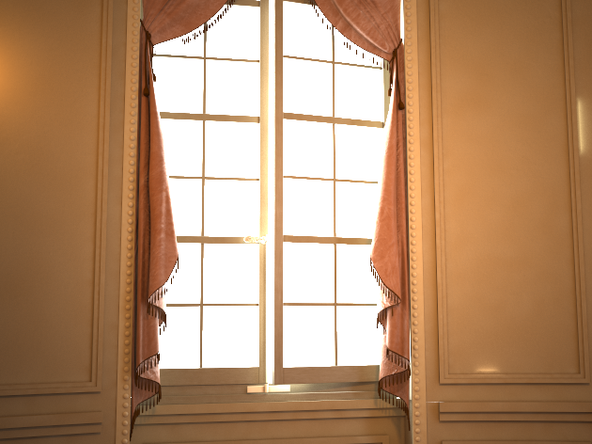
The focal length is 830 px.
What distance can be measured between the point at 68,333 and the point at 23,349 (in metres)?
0.19

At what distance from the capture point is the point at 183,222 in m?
4.15

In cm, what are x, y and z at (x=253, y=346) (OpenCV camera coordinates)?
(-21, 61, 413)

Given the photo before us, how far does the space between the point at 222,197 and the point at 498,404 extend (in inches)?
65.9

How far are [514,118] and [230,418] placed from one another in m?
2.01

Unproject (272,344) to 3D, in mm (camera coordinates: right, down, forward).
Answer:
(-110, 591, 4033)

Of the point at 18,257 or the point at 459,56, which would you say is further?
the point at 459,56

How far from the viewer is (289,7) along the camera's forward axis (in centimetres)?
429

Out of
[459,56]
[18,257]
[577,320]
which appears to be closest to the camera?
[18,257]

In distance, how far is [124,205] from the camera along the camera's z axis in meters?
3.83

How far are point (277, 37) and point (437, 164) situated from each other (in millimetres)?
1033

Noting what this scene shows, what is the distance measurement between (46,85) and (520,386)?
2.58 meters

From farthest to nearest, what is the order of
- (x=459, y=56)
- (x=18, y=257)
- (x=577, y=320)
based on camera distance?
(x=459, y=56) → (x=577, y=320) → (x=18, y=257)

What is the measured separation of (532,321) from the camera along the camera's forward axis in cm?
393

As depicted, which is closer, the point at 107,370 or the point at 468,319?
the point at 107,370

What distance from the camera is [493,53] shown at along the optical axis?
4135 millimetres

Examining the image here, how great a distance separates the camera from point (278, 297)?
4.05m

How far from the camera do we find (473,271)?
13.2 feet

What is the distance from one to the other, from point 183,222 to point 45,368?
97 cm

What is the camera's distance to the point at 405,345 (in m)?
3.92

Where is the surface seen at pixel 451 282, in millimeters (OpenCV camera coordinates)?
(755, 294, 4013)

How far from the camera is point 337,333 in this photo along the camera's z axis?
4.15 meters

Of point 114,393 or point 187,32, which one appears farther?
point 187,32
